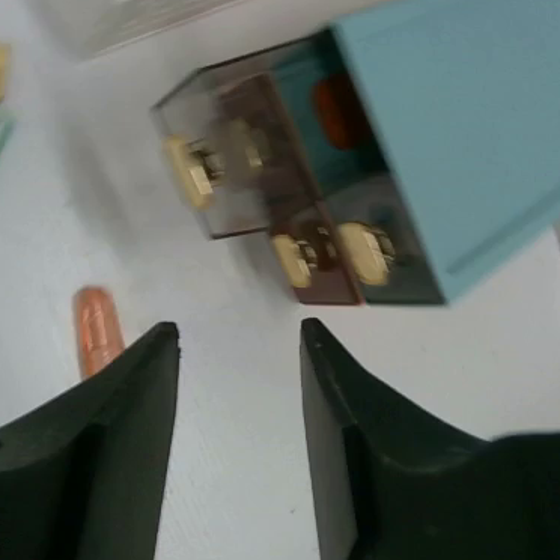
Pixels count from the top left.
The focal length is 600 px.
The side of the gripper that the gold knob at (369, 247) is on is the right.
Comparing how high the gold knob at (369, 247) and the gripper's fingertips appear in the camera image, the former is higher.
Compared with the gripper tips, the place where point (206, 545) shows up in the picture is lower.
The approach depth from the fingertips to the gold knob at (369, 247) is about 5.4 in.
